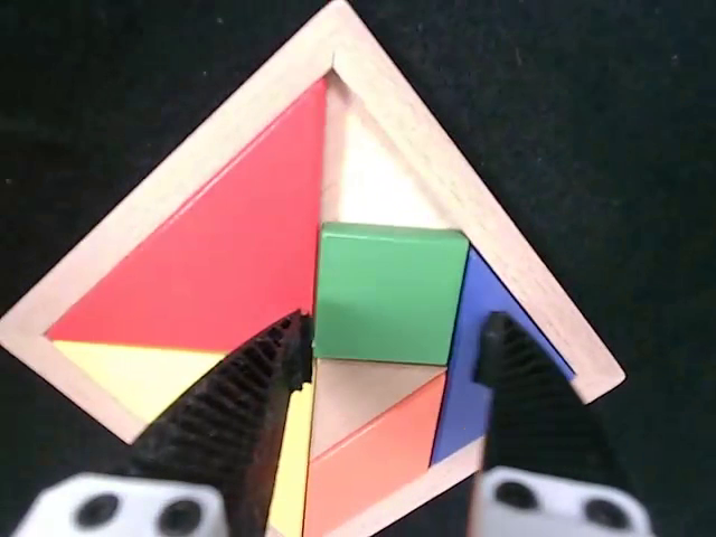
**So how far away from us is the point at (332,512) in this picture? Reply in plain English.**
0.162 m from the camera.

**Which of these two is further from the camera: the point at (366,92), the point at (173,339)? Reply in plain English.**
It would be the point at (173,339).

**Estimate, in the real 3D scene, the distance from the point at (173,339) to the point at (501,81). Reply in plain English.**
Roughly 0.107 m in a straight line.

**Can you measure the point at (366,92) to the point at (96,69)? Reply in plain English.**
They're about 0.063 m apart.

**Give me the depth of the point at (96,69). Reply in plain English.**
I'd estimate 0.118 m.

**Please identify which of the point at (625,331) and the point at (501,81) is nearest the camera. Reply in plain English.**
The nearer one is the point at (501,81).

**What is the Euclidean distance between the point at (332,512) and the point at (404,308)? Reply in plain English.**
Approximately 0.077 m.

